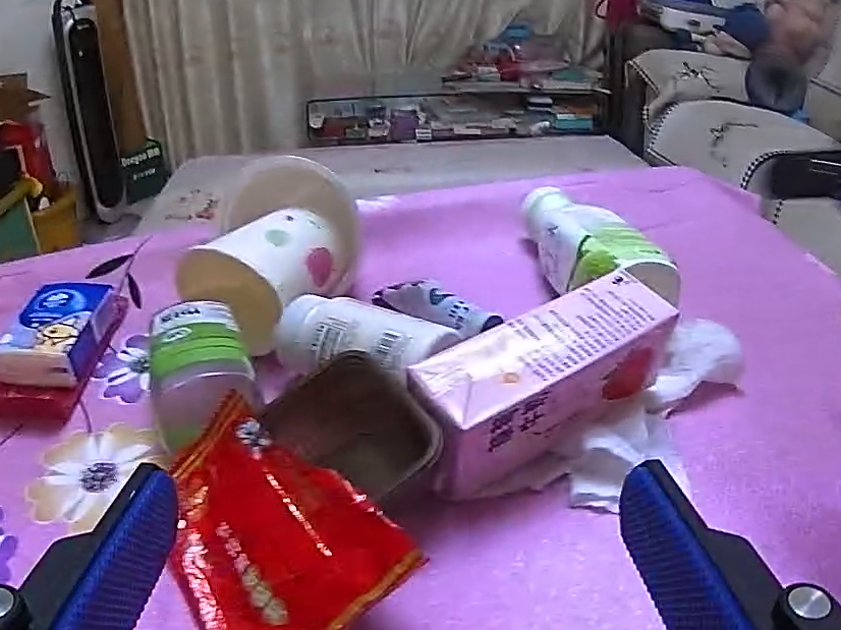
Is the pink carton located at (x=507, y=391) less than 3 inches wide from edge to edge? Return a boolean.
True
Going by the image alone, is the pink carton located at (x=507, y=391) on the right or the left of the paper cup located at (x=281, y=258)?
Right
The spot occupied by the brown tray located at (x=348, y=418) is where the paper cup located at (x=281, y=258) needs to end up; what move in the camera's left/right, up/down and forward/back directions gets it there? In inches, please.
1.6 inches right, 2.8 inches down, 2.9 inches back
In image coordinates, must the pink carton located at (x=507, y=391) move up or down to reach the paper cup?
Up
